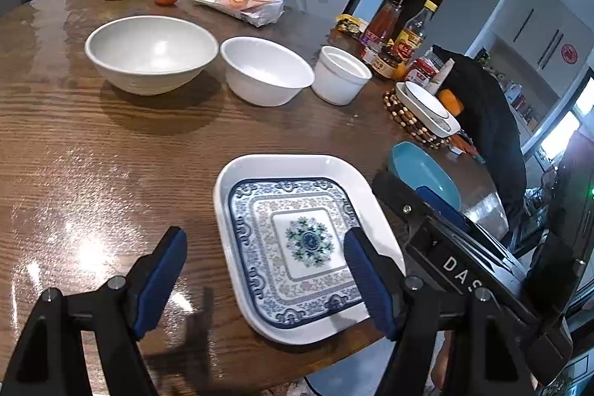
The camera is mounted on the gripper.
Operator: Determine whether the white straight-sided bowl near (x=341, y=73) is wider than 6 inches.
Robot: No
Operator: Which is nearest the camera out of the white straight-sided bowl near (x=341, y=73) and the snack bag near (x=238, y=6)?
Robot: The white straight-sided bowl, by the look of it.
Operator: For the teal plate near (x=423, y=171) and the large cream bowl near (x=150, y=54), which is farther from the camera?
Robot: The teal plate is deeper.
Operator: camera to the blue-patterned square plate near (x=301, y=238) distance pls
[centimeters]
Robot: Estimated at 19.4 centimeters.
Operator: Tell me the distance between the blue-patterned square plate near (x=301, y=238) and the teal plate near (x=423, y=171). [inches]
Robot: The distance is about 9.6 inches.
